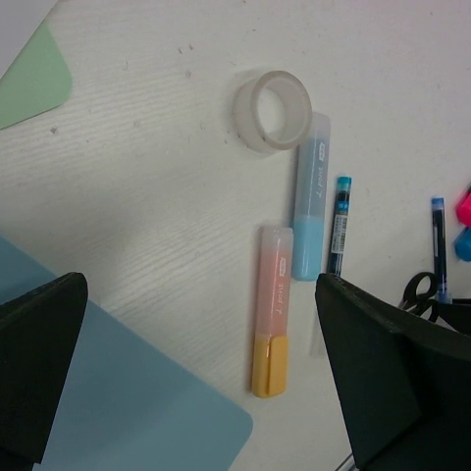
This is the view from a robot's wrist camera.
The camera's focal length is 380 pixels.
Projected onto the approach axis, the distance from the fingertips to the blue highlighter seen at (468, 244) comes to 163mm.
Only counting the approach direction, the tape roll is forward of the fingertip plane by 152mm.
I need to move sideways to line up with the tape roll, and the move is 57mm to the right.
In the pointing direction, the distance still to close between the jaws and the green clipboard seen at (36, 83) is 90mm.
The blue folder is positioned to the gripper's left.
